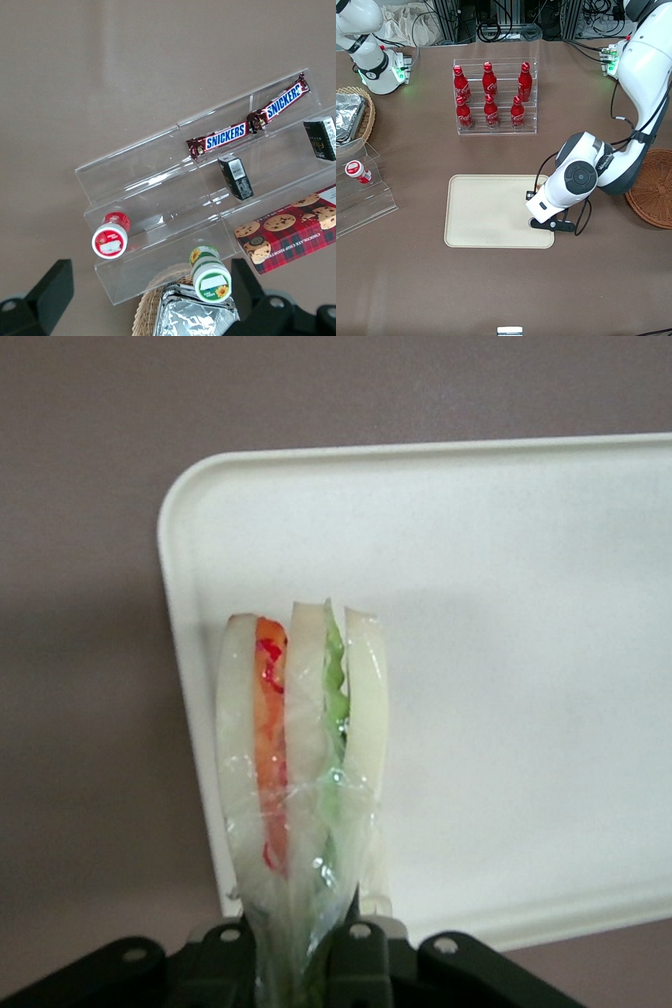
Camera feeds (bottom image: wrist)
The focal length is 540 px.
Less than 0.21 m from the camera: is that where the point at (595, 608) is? no
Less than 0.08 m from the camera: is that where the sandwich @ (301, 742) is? no
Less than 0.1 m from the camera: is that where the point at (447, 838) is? no
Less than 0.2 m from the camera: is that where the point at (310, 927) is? yes
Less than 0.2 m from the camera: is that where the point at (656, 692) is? no
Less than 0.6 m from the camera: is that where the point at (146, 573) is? yes
